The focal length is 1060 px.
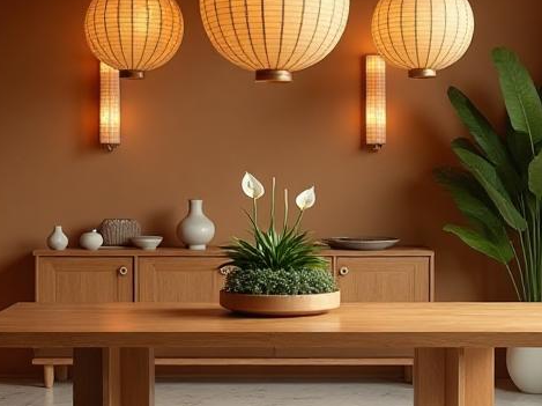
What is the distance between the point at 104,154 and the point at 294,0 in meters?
3.55

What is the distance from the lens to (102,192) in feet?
21.9

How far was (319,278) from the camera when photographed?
13.8 feet

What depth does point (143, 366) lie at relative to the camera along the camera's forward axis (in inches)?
172

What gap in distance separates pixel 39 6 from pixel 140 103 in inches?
34.2

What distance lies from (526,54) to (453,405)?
309 cm

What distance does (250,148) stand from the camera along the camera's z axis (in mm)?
6675

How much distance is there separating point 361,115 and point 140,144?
140 centimetres

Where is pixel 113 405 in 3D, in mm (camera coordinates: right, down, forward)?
(-617, 794, 4183)

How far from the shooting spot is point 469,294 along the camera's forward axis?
6664 mm

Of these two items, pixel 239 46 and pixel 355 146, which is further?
pixel 355 146

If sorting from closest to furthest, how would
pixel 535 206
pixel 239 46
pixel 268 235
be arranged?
pixel 239 46, pixel 268 235, pixel 535 206

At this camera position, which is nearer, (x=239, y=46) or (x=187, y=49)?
(x=239, y=46)

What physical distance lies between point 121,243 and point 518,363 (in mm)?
2481

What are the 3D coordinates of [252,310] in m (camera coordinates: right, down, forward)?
(-0.07, 0.42, 4.12)

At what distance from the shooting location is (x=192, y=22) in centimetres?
663

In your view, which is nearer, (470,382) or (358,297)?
(470,382)

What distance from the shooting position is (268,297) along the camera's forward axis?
4086 mm

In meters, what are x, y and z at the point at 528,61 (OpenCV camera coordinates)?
(1.61, -0.88, 6.62)

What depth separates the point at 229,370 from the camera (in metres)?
6.65

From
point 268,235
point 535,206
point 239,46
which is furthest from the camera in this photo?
point 535,206

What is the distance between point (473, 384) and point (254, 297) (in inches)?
40.2

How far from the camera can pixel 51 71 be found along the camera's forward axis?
21.9 ft
